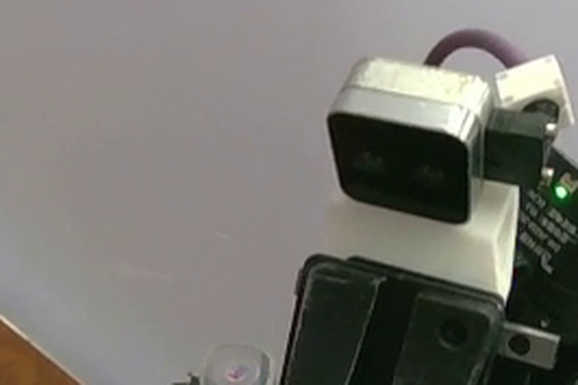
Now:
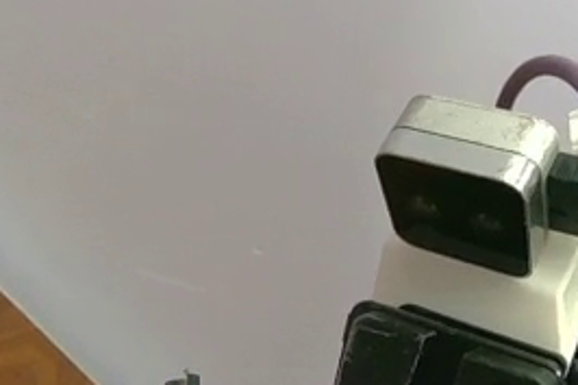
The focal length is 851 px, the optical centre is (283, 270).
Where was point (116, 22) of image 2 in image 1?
[61, 24]
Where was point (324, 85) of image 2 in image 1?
[270, 67]
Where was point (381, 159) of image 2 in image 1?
moved
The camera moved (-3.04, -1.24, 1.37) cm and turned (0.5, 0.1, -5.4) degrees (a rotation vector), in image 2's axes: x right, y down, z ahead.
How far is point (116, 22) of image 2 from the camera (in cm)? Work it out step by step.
In image 1: (61, 24)
Lens distortion: small
With the camera's turn undone = (61, 24) rotated by (-0.5, -0.1, 5.4) degrees = (84, 12)
Shift in x = 84 - 116 = -32 px
Pixels from centre = 84 - 283 = -199 px
Depth = (focal length * move right - pixels from centre * move ahead) / shift = (851 * (-3.04) - (-199) * 1.37) / (-32) = (-2587.04 - (-272.63)) / (-32) = -2314.41 / (-32) = 72.3 cm
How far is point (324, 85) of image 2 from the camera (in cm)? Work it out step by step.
In image 1: (270, 67)
Lens distortion: small
With the camera's turn undone = (270, 67) rotated by (-0.5, -0.1, 5.4) degrees = (287, 74)
Shift in x = 287 - 324 = -37 px
Pixels from centre = 287 - 283 = 4 px
Depth = (focal length * move right - pixels from centre * move ahead) / shift = (851 * (-3.04) - 4 * 1.37) / (-37) = (-2587.04 - 5.48) / (-37) = -2592.52 / (-37) = 70.1 cm
